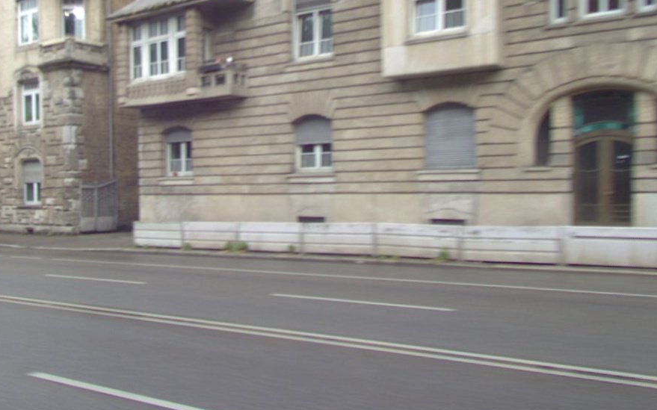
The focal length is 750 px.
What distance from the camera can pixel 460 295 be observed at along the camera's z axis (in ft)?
38.9

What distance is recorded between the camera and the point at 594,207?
19025mm

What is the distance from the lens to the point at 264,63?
23305mm

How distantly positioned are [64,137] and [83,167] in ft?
4.52

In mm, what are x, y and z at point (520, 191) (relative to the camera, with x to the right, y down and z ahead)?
(4591, -324, 19242)

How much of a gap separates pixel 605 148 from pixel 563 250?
3844 mm

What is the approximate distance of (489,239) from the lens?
16969mm

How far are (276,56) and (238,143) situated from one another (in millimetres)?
2964

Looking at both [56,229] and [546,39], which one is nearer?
[546,39]

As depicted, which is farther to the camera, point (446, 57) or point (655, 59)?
point (446, 57)

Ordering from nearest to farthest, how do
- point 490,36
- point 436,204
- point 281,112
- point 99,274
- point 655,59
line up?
point 99,274
point 655,59
point 490,36
point 436,204
point 281,112

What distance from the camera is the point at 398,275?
15.1 meters

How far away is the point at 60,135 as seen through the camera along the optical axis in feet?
94.3

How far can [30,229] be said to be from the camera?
30052 millimetres

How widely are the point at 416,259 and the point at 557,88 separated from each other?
522cm

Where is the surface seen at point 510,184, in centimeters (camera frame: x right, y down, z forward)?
(438, -50, 1936)

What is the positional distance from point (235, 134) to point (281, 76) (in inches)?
97.2

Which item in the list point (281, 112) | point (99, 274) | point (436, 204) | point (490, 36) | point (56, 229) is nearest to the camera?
point (99, 274)

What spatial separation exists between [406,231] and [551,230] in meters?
3.20

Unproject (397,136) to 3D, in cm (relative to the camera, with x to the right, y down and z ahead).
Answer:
(182, -182, 2099)

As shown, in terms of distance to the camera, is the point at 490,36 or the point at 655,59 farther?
the point at 490,36

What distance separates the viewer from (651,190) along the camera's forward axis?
17840 millimetres

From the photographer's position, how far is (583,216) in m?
19.1
